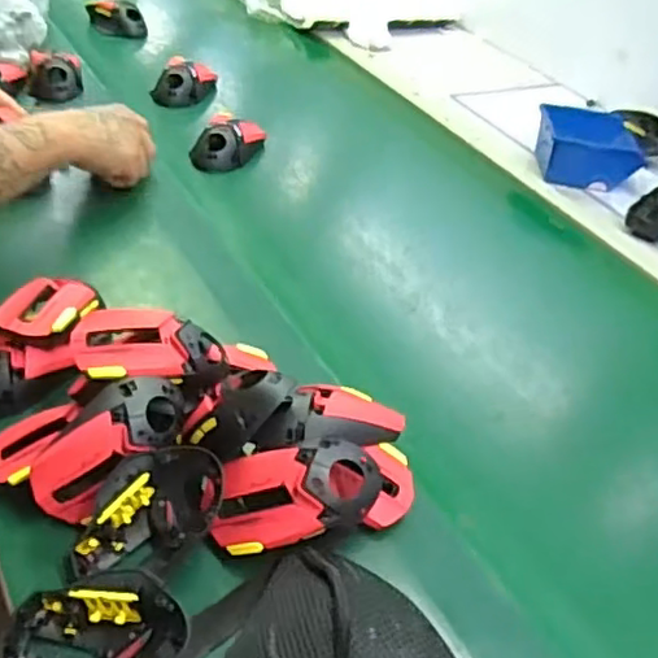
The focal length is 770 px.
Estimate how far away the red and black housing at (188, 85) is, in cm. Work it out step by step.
Opposite edges: (151, 88), (216, 88)
Actual size ≈ 8.8 cm
Size in pixels = 216 - 151 = 65 px
Depth = focal length × actual size / size in pixels = 770 × 8.8 / 65 = 104.2 cm
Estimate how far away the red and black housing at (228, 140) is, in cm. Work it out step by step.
Opposite edges: (191, 147), (265, 147)
Actual size ≈ 9.0 cm
Size in pixels = 265 - 191 = 74 px
Depth = focal length × actual size / size in pixels = 770 × 9.0 / 74 = 93.6 cm
